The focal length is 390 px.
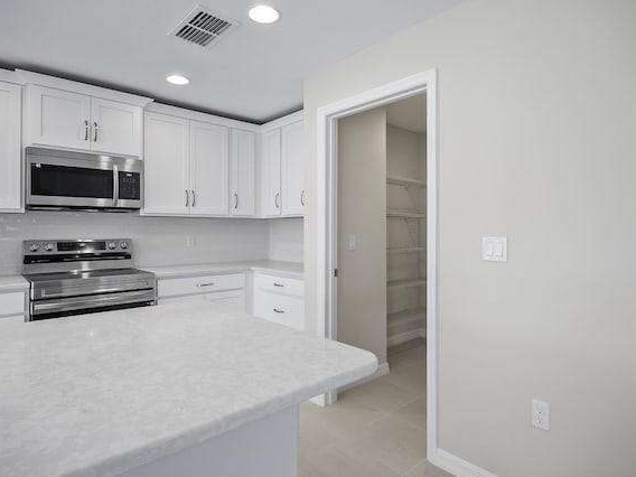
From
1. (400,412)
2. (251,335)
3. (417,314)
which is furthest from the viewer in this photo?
(417,314)

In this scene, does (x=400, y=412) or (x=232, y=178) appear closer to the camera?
(x=400, y=412)

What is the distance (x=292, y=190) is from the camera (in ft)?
12.2

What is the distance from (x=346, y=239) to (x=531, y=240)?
59.1 inches

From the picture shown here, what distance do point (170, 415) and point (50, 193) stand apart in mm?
2869

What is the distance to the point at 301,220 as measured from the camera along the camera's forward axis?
13.7ft

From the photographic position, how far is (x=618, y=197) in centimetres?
149

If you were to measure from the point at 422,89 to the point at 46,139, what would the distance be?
263cm

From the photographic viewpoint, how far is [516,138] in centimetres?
178

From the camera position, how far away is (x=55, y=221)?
3.23m

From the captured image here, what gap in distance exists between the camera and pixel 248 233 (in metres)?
4.45

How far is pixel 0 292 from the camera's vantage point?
8.27ft

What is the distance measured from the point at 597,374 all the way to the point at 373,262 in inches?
75.4

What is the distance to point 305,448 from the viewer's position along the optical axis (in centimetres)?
227

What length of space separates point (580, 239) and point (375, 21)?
1528 millimetres

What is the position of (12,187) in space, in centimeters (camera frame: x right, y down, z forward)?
(-215, -36, 276)

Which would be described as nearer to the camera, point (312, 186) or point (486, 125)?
point (486, 125)

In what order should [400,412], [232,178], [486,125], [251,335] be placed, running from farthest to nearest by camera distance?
[232,178]
[400,412]
[486,125]
[251,335]

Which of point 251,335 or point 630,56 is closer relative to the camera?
point 251,335

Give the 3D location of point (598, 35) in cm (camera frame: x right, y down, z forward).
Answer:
(111, -80, 155)

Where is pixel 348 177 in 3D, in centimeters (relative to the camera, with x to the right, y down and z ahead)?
(24, -48, 310)

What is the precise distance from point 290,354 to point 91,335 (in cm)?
64

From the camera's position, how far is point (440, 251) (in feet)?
6.82
